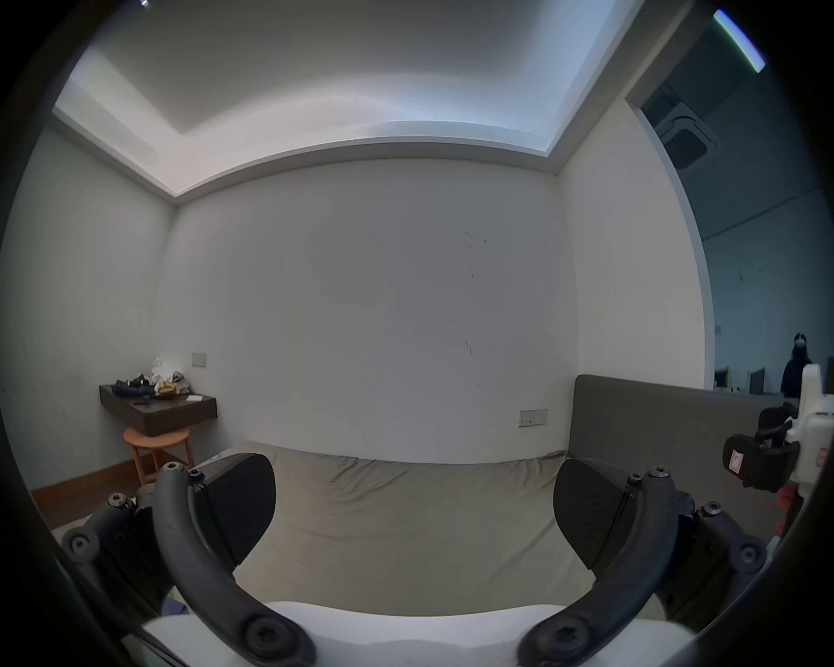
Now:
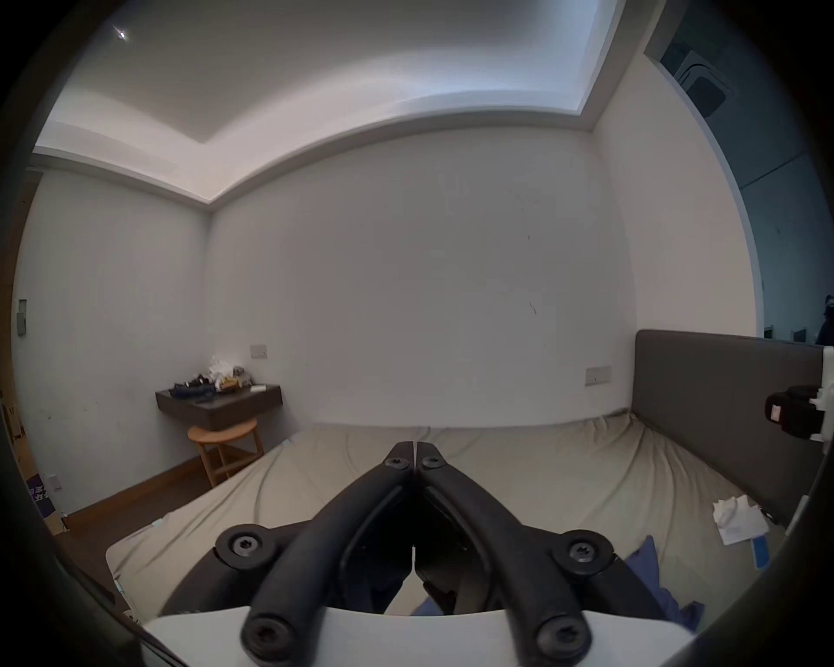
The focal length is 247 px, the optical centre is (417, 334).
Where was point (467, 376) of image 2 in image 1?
[397, 409]
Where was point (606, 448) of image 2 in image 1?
[535, 492]
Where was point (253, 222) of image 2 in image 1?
[213, 226]
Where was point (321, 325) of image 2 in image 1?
[259, 342]
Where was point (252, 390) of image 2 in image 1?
[188, 399]
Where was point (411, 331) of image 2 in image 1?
[345, 359]
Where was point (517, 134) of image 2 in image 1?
[480, 172]
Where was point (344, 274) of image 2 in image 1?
[288, 294]
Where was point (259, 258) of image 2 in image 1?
[212, 264]
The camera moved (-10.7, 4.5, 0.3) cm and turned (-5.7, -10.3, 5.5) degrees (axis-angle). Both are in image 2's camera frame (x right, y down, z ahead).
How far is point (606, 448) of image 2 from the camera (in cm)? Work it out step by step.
In image 1: (535, 492)
Lens distortion: too large to triangulate
Depth: about 81.4 cm
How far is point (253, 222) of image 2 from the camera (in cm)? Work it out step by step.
In image 1: (213, 226)
Lens distortion: too large to triangulate
Depth: about 154.0 cm
